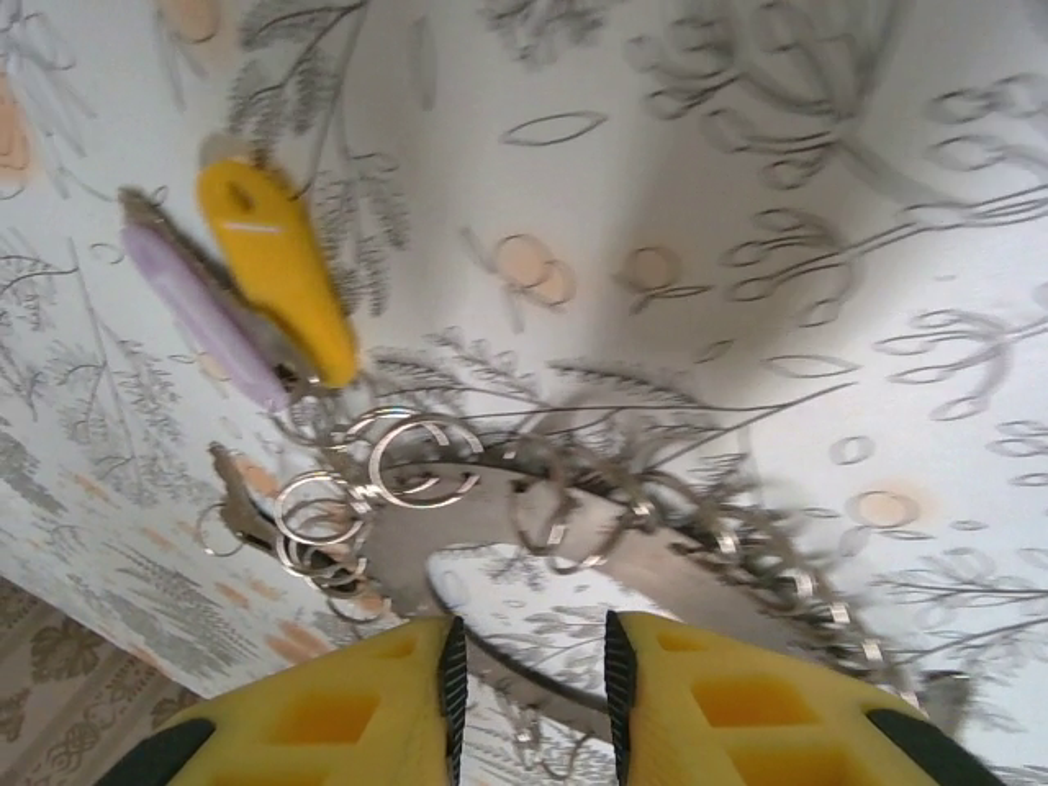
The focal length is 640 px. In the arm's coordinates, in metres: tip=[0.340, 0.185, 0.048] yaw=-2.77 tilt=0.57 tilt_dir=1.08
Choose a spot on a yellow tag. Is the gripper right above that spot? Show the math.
Yellow tag: pixel (259, 225)
Where the gripper would land: (624, 452)
Error right in the image ≈ -0.067 m
Error up in the image ≈ 0.034 m
Image right, in the arm's axes = (cos(yaw), sin(yaw)) = (cos(-2.77), sin(-2.77)) = (-0.932, -0.363)
Image up, in the arm's axes = (-sin(yaw), cos(yaw)) = (0.363, -0.932)
Move = error right * image right + error up * image up = -0.067 * (-0.932, -0.363) + 0.034 * (0.363, -0.932) = (0.075, -0.007) m
New position = tip + move = (0.340, 0.185) + (0.075, -0.007) = (0.415, 0.178) m
Length of the move = sqrt(0.075^2 + (-0.007)^2) = 0.075 m
Lined up (within 0.02 m)? 0.075 >= 0.02, so no
